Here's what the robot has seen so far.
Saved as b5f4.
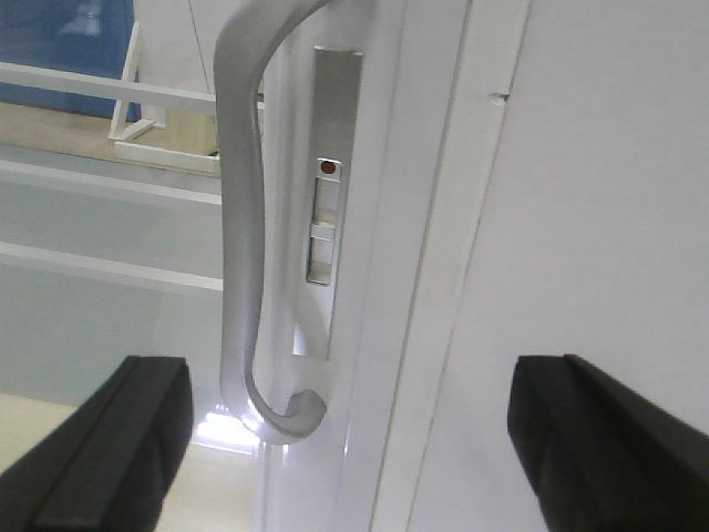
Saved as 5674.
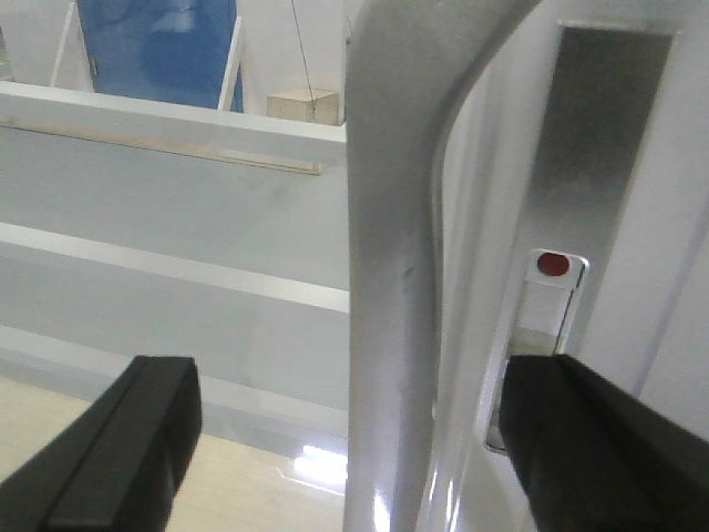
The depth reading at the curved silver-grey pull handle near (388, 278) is 15.2 cm.
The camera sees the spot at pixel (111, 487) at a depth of 7.6 cm.
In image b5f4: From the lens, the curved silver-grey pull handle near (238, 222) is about 30.5 cm away.
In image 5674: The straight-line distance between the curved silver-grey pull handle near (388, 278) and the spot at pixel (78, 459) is 9.0 cm.
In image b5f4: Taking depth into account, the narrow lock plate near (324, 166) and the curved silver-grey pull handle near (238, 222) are 6.3 cm apart.
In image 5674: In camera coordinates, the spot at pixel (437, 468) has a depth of 23.3 cm.
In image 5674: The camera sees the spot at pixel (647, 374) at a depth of 18.7 cm.
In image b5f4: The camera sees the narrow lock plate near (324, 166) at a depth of 32.9 cm.
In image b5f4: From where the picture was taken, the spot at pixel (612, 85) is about 30.1 cm away.
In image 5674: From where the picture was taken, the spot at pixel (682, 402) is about 19.0 cm away.
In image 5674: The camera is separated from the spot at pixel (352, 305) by 16.0 cm.
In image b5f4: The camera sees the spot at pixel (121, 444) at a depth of 8.4 cm.
